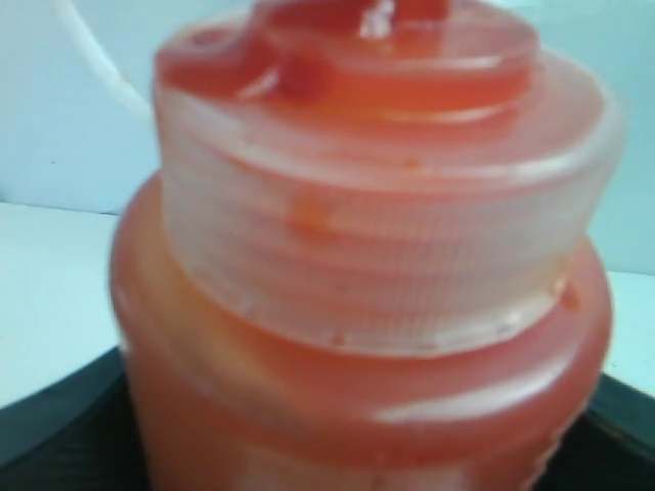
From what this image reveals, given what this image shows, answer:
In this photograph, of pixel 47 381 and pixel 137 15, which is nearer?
pixel 47 381

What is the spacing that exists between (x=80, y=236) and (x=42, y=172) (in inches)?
3.96

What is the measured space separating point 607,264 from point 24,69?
62.4cm

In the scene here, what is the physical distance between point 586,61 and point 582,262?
192 mm

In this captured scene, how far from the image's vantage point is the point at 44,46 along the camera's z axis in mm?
503

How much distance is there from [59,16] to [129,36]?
0.071 meters

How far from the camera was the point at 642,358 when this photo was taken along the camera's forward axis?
1.333ft

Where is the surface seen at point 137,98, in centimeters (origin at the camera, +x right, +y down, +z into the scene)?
(-19.1, -12.8, 51.3)

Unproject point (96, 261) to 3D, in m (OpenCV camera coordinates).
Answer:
(-0.238, 0.038, 0.526)

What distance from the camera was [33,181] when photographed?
0.612 m

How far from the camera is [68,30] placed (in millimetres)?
487

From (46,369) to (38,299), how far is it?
0.101 metres

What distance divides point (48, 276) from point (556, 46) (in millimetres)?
509

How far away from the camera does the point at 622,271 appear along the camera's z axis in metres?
0.508

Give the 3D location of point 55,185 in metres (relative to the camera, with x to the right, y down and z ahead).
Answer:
(-0.323, -0.047, 0.607)

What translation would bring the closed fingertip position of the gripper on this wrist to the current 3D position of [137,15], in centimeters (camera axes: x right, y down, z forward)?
(-17.4, -22.4, 34.3)

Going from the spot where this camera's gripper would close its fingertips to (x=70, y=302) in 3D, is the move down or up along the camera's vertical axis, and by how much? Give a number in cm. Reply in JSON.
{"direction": "down", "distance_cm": 3.7}

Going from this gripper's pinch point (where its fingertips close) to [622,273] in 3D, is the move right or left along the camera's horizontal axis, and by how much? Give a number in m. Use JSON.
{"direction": "right", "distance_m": 0.294}

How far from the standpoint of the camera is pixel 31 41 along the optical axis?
50.3 centimetres

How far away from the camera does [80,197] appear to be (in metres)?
0.608

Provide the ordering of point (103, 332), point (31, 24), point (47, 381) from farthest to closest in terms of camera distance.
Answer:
point (31, 24), point (103, 332), point (47, 381)

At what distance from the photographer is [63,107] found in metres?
0.540

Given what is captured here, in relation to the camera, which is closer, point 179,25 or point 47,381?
point 47,381

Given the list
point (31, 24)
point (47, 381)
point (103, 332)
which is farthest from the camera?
point (31, 24)

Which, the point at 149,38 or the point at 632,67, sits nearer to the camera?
the point at 632,67

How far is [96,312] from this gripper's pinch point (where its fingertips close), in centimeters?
39.5

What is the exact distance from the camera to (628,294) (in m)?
0.479
